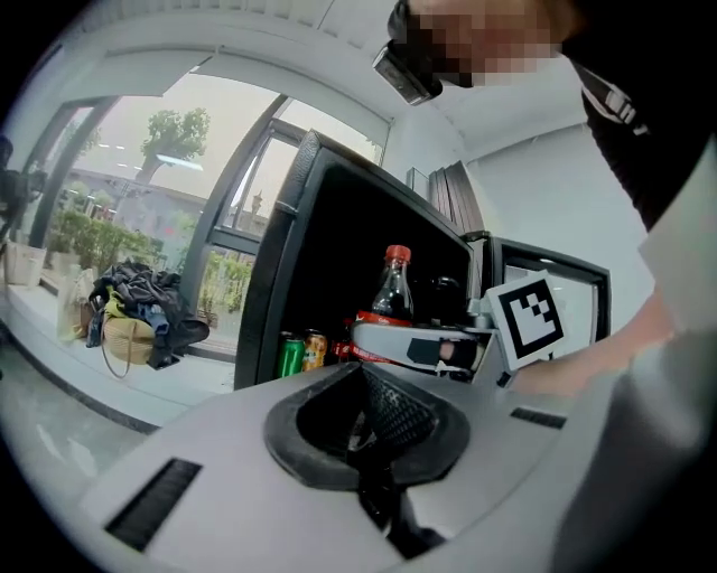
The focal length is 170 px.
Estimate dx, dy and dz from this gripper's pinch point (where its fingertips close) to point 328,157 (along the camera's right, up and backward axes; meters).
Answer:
(-0.043, 0.194, -0.049)

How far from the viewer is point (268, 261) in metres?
0.130

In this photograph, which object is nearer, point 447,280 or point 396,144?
point 447,280

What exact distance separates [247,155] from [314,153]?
3.301 feet

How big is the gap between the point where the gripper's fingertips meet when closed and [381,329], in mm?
40

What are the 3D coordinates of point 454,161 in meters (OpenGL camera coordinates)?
(0.943, 1.238, -1.351)

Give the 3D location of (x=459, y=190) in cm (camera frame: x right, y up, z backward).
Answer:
(51.4, 48.6, -73.6)

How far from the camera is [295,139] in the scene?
87.5cm

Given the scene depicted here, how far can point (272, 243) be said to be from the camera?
13.1 centimetres

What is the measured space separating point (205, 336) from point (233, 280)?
33.3 centimetres

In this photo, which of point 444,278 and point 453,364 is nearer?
point 453,364

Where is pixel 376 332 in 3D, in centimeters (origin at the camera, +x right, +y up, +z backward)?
(1.5, -4.4, -14.8)

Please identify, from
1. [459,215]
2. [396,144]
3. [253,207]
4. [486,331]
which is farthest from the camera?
[396,144]

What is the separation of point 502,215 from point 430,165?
0.811 m

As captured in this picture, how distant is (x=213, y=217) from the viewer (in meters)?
0.658

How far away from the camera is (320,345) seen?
319 millimetres

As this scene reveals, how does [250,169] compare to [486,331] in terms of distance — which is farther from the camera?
[250,169]

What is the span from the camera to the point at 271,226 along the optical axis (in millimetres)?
131

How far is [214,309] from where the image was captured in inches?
29.69

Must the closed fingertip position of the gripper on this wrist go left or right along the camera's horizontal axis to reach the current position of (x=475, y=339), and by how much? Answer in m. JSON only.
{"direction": "right", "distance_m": 0.081}

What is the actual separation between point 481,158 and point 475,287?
2.167 meters

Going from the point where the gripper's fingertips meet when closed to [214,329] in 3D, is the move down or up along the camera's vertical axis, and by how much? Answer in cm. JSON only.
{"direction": "down", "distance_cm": 19.9}

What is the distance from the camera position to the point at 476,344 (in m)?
0.112

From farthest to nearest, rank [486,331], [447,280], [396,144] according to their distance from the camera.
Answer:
[396,144], [447,280], [486,331]

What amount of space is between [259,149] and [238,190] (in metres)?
0.310

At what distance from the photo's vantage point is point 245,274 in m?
0.843

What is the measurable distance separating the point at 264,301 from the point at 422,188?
1.124 metres
